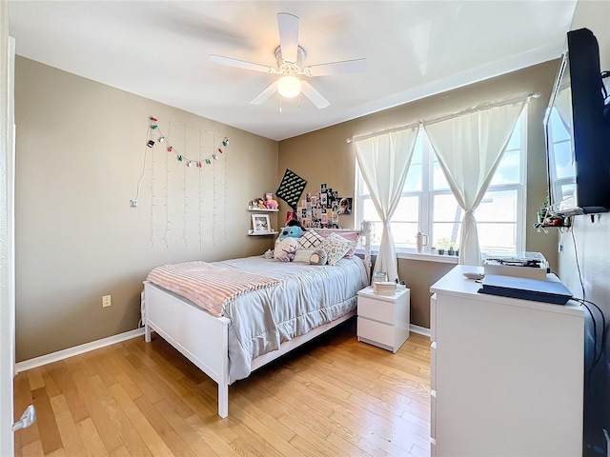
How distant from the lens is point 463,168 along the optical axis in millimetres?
2584

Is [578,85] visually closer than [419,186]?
Yes

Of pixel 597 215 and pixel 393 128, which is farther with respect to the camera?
pixel 393 128

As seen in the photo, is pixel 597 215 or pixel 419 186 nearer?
pixel 597 215

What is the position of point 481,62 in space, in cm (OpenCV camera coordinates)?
(154, -144, 224)

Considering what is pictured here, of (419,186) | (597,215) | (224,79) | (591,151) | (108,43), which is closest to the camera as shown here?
(591,151)

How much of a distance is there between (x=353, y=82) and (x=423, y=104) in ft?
3.10

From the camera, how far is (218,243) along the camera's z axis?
3604 millimetres

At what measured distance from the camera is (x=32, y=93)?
2.22m

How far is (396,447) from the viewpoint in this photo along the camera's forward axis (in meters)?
1.45

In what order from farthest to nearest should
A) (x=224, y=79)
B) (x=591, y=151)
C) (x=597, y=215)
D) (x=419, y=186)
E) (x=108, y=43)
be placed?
(x=419, y=186) → (x=224, y=79) → (x=108, y=43) → (x=597, y=215) → (x=591, y=151)

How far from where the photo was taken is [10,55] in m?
1.40

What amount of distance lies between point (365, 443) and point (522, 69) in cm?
326

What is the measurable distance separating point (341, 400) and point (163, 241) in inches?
99.2

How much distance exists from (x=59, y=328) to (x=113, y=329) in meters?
0.43

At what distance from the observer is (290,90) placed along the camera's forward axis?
2.08 m

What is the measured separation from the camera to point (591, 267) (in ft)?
3.91

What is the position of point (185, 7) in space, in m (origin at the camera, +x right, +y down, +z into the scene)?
(-0.77, -1.43, 1.67)

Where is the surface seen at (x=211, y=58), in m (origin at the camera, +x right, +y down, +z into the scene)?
(-0.66, -1.19, 1.81)

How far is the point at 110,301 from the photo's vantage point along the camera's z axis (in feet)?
8.74

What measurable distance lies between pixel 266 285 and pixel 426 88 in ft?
8.37

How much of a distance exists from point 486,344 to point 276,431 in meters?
1.28

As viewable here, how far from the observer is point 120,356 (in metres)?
2.39
